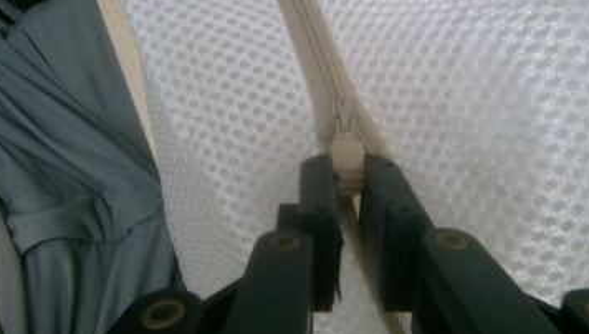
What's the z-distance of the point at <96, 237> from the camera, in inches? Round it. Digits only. 9
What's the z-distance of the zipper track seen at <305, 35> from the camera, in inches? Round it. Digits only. 4
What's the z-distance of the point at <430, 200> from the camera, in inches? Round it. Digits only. 5
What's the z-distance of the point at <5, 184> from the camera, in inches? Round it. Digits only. 8
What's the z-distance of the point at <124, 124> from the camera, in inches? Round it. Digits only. 9
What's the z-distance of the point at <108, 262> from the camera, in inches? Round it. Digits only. 9
